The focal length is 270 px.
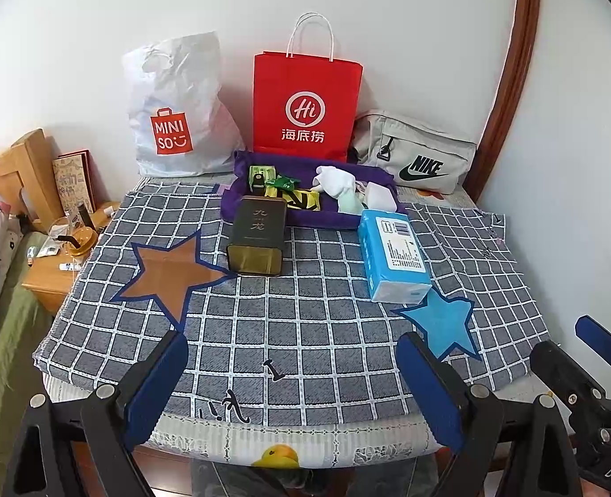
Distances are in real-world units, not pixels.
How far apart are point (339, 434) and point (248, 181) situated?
481 mm

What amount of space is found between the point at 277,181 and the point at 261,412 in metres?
0.414

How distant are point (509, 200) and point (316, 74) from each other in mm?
663

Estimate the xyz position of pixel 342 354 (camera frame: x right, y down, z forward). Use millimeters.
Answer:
(49, 138, 335)

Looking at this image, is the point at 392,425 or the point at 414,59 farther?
the point at 414,59

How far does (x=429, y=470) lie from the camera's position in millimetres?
311

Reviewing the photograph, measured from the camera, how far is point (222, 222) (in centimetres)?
47.5

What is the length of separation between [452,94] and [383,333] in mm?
704

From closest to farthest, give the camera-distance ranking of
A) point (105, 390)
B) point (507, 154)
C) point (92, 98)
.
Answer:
1. point (105, 390)
2. point (92, 98)
3. point (507, 154)

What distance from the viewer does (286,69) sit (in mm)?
476

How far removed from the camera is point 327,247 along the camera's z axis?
1.540ft

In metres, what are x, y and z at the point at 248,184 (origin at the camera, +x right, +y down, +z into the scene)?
(-0.115, -0.131, 0.539)

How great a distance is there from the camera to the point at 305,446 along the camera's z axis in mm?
248

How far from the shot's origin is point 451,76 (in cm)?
58.1

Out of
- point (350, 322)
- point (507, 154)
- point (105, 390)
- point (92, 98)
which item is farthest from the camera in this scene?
point (507, 154)

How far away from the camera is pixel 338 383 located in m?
0.308

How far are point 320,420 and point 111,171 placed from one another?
0.894m

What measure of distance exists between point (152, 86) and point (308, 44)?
0.375 m

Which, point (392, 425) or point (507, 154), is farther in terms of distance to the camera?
point (507, 154)

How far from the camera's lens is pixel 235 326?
341mm

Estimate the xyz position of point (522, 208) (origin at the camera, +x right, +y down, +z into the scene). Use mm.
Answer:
(639, -123, 610)

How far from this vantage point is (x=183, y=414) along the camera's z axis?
0.248 m
